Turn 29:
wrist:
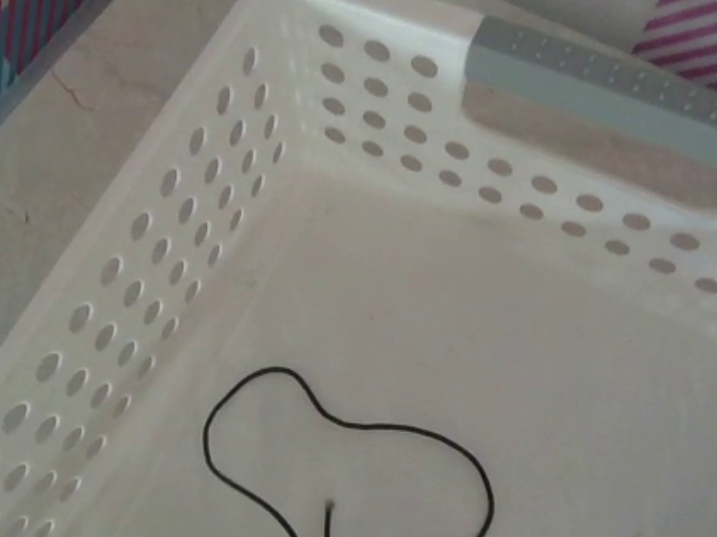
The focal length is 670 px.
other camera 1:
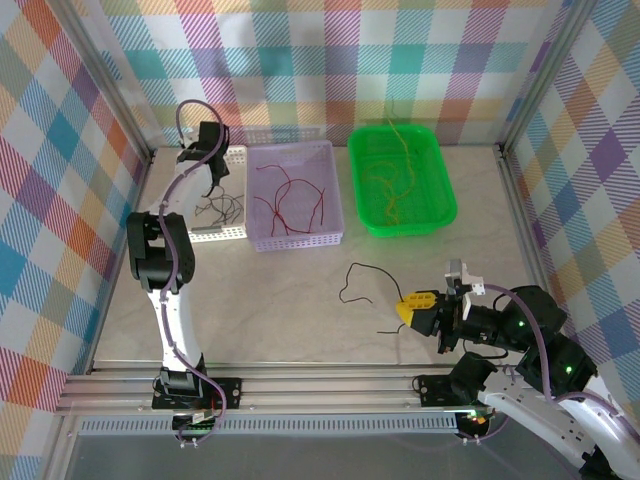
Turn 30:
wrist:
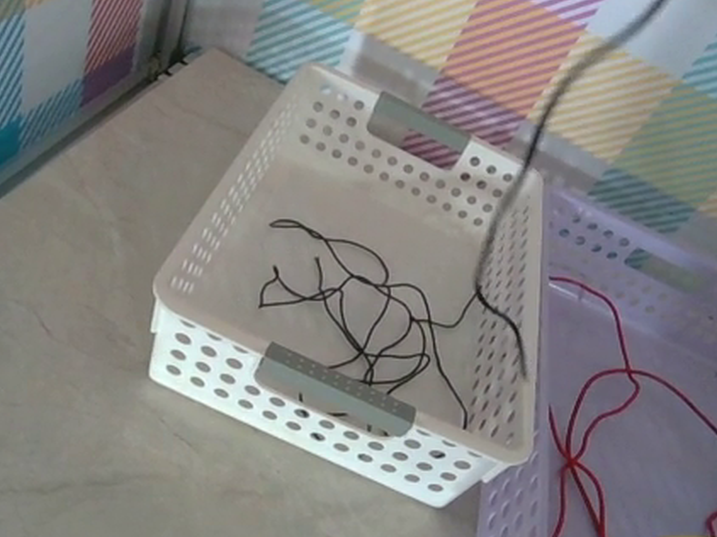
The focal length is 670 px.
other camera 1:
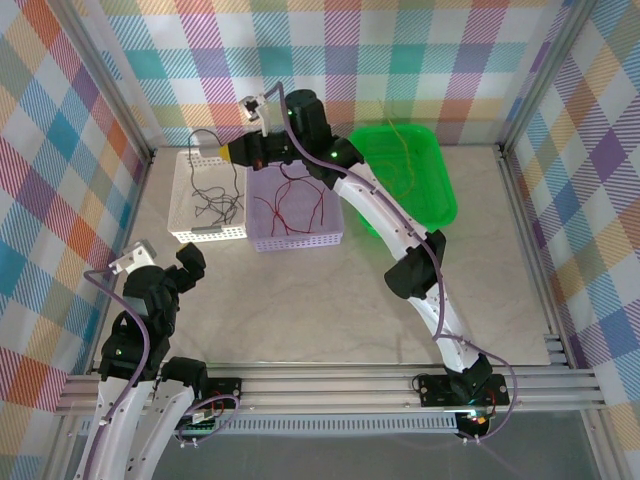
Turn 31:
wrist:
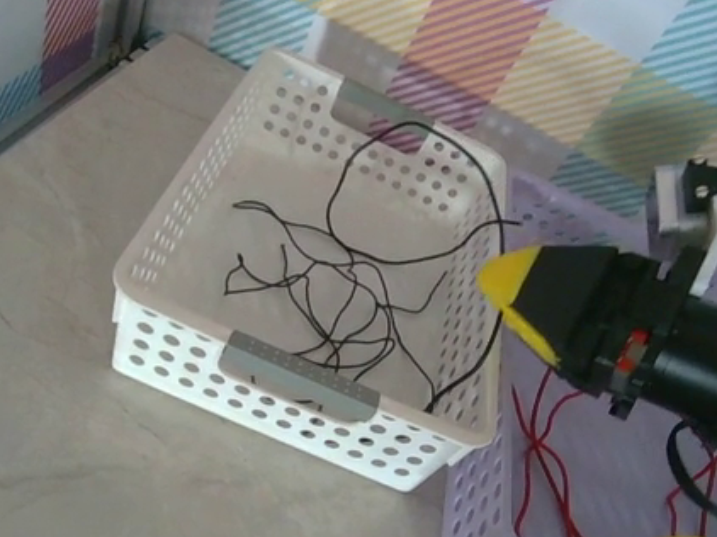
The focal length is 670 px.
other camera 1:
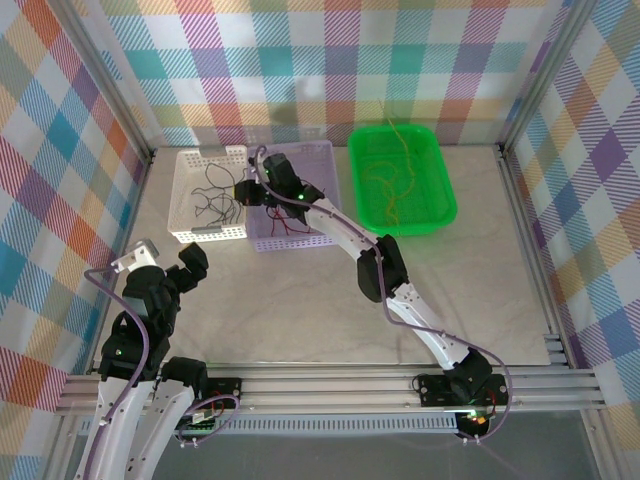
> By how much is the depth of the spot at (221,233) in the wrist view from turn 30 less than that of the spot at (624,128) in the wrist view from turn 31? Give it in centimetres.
16.4
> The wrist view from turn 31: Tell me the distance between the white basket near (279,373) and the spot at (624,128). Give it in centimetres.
43.6
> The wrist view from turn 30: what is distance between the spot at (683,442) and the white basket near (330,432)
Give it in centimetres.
31.0
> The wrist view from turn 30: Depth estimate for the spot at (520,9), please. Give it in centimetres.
57.8
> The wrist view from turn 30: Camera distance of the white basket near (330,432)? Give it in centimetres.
35.7
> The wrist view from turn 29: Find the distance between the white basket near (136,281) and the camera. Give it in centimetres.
18.4
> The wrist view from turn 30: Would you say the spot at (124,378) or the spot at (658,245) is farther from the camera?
spot at (658,245)
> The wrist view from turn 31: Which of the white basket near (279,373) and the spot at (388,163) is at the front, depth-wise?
white basket near (279,373)
